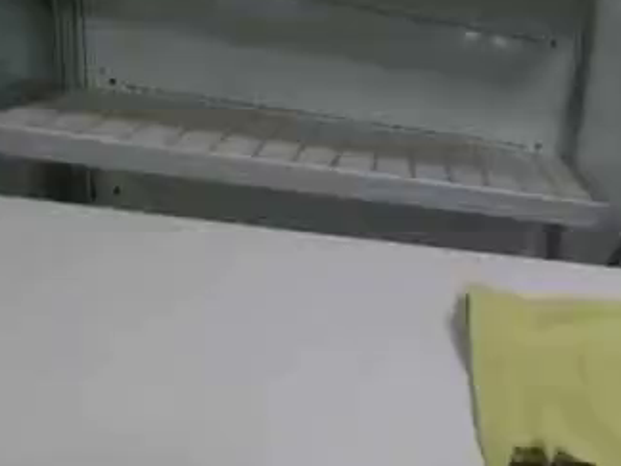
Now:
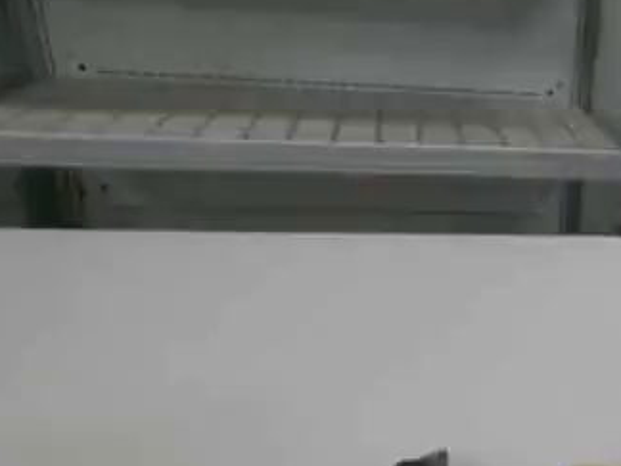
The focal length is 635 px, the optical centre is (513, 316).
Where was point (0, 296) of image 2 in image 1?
[48, 247]
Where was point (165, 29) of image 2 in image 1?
[193, 55]
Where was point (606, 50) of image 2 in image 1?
[589, 113]
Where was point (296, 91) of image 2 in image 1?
[305, 121]
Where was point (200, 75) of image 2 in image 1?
[219, 99]
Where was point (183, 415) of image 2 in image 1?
[189, 341]
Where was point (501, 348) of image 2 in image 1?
[445, 325]
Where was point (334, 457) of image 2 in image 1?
[302, 379]
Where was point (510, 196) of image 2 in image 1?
[493, 236]
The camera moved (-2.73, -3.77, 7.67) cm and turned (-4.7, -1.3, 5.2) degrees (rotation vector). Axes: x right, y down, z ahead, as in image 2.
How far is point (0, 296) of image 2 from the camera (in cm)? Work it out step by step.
Same point in image 1: (48, 247)
Lens distortion: too large to triangulate
Depth ≈ 31.0 cm
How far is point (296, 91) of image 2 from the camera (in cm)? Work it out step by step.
Same point in image 1: (305, 121)
Lens distortion: small
Without the rotation = (305, 121) rotated by (4.7, 1.3, -5.2) degrees = (296, 84)
Parallax in y = 84 - 91 = -7 px, too small to triangulate
Depth ≈ 103.1 cm
